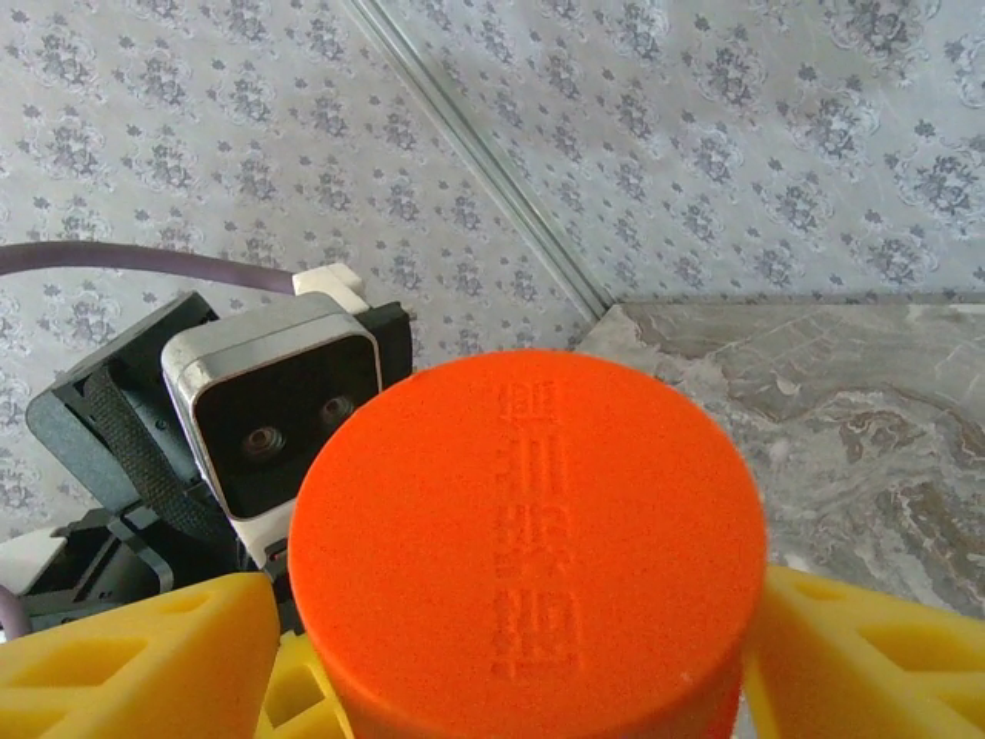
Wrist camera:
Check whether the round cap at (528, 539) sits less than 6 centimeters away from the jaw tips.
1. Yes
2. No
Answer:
1
